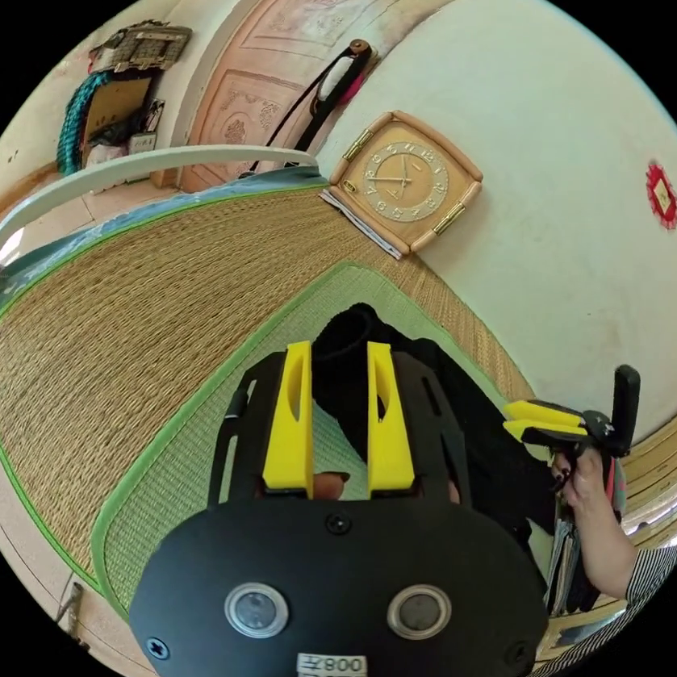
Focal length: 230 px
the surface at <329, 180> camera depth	77.3 centimeters
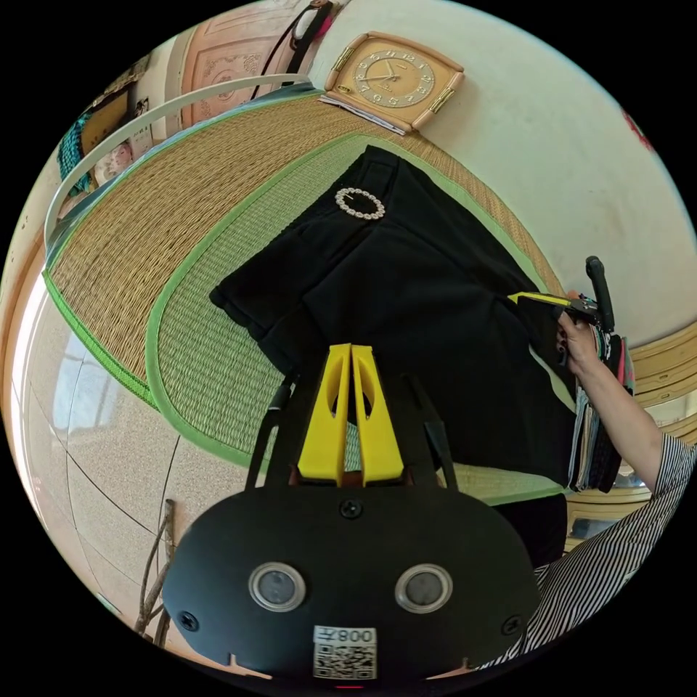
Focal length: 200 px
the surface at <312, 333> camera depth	23.6 centimeters
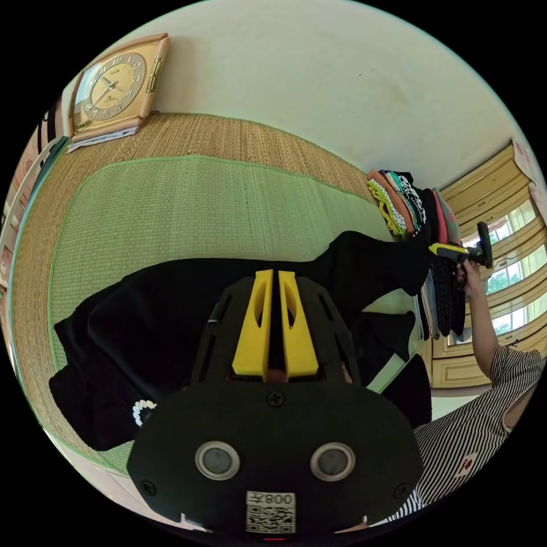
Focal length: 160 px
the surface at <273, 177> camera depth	47.4 centimeters
